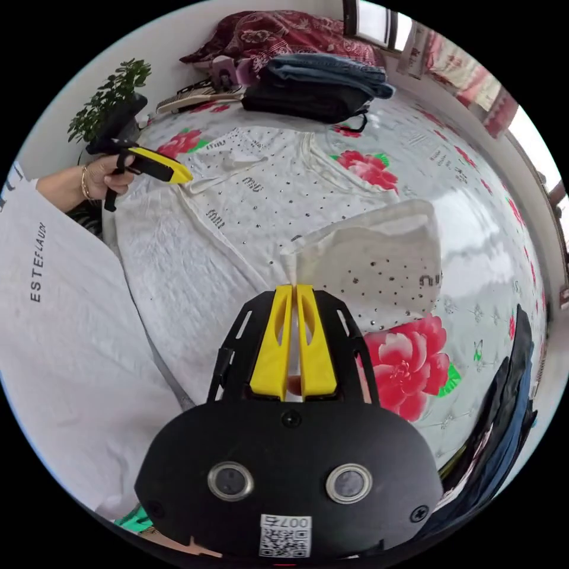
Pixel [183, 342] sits 8.6 inches from the camera.
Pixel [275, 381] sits 2.4 inches from the camera.
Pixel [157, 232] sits 10.2 inches from the camera.
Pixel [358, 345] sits 2.9 inches from the camera.
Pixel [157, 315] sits 8.9 inches from the camera.
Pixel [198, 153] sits 11.8 inches from the camera.
